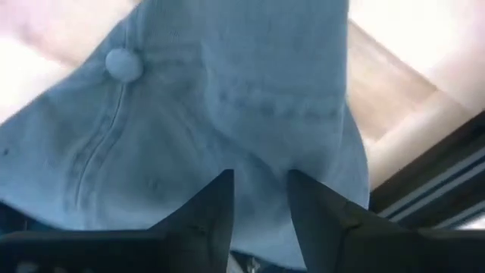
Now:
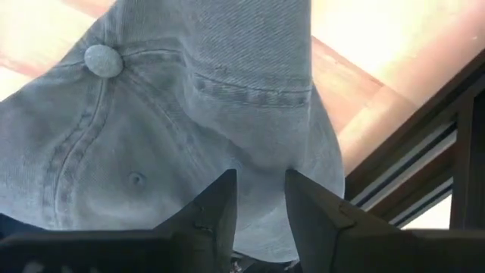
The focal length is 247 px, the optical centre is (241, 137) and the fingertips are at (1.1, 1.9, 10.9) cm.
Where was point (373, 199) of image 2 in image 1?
[406, 211]
